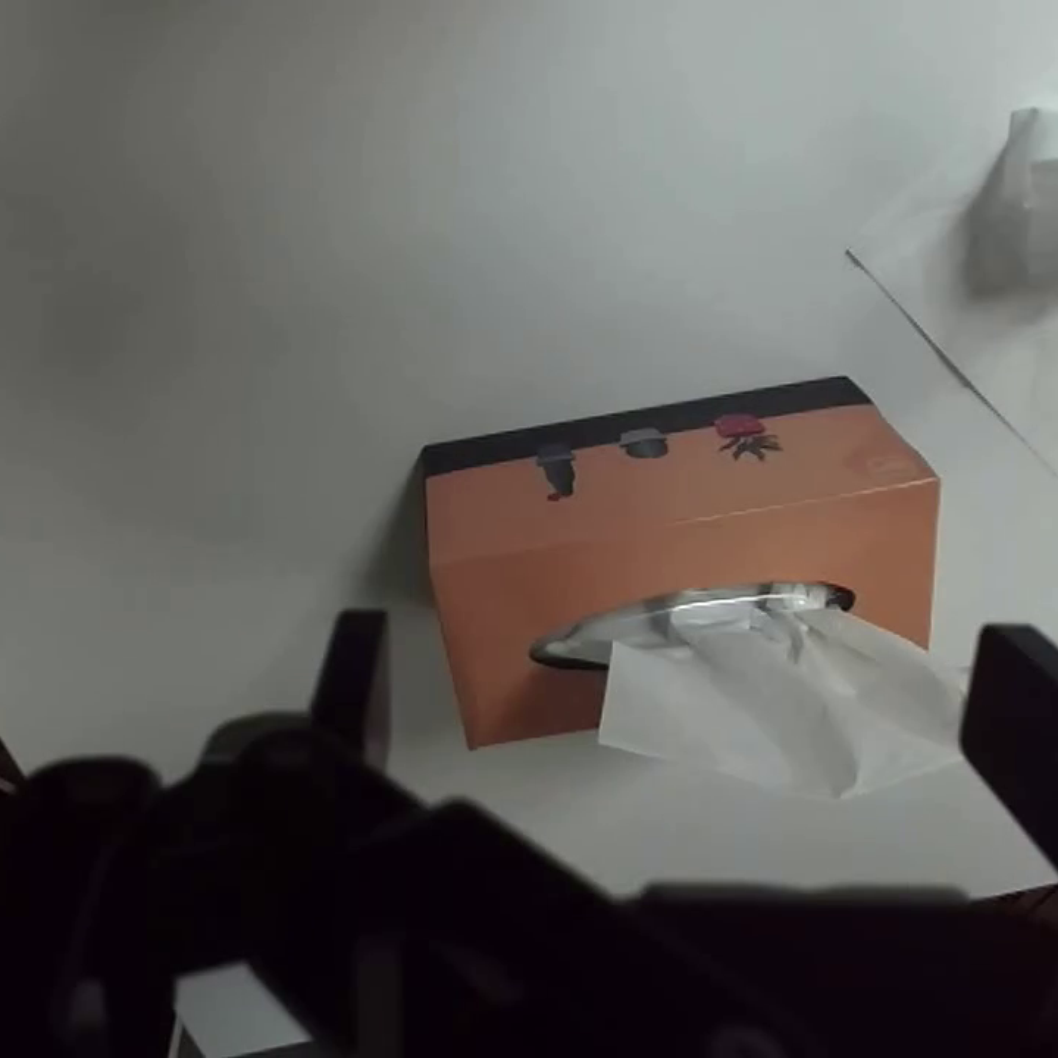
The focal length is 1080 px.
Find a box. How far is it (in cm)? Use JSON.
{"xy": [760, 487], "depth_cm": 49.8}
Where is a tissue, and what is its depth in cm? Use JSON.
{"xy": [792, 700], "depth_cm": 45.0}
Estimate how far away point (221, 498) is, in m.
0.60
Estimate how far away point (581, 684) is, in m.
0.53
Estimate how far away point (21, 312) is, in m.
0.54
